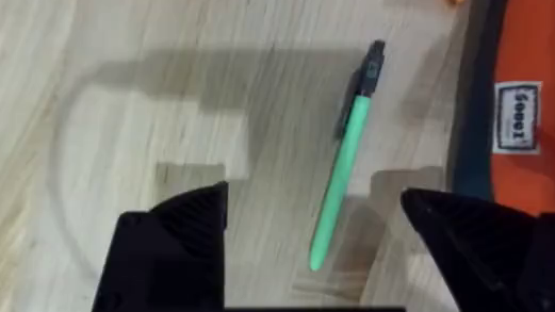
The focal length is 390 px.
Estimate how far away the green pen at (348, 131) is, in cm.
24.3
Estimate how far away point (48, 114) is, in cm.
25.3
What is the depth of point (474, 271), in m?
0.166
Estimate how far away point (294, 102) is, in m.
0.245
